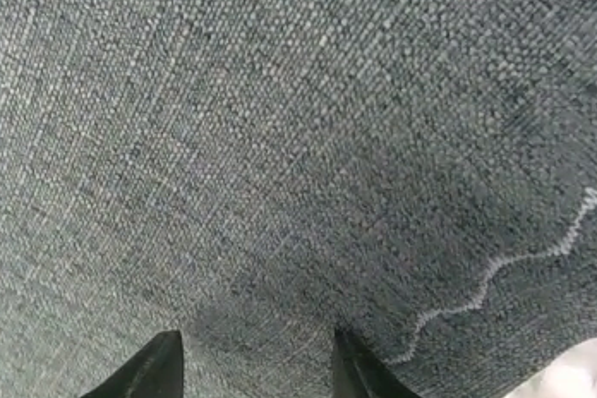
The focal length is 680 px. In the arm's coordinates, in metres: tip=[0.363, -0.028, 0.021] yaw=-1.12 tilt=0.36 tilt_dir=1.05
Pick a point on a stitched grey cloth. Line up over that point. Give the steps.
Stitched grey cloth: at (448, 102)
Spot straight below the gripper: (263, 329)
Offset right in the image ≈ 0.035 m
Offset up in the image ≈ 0.057 m
Image right, in the arm's axes = (cos(yaw), sin(yaw)) = (cos(-1.12), sin(-1.12)) = (0.436, -0.900)
Image up, in the arm's axes = (-sin(yaw), cos(yaw)) = (0.900, 0.436)
Move = offset right · image right + offset up · image up = 0.035 · (0.436, -0.900) + 0.057 · (0.900, 0.436) = (0.067, -0.007) m
Goal = tip + move = (0.363, -0.028) + (0.067, -0.007) = (0.430, -0.035) m
Length of the move = √(0.067² + (-0.007)²) = 0.067 m
Lined up before the move (within 0.02 m)? 0.067 ≥ 0.02, so no
